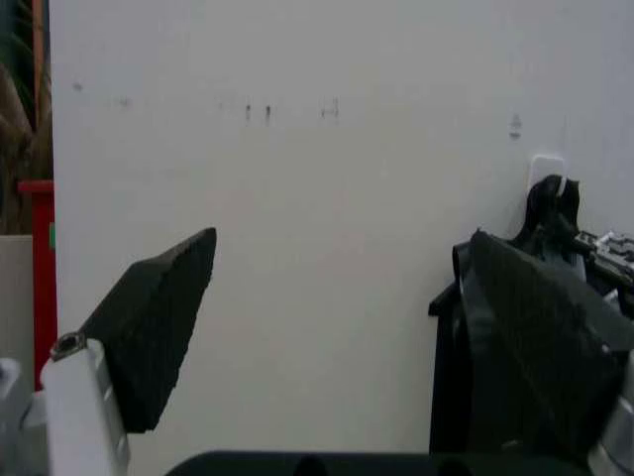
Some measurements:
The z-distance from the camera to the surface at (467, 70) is 46.9 cm.
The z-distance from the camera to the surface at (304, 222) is 48.7 cm.
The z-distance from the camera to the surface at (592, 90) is 46.9 cm.
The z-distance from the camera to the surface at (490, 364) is 43.5 cm.
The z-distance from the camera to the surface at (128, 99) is 47.2 cm.
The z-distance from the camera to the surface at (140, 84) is 47.0 cm.
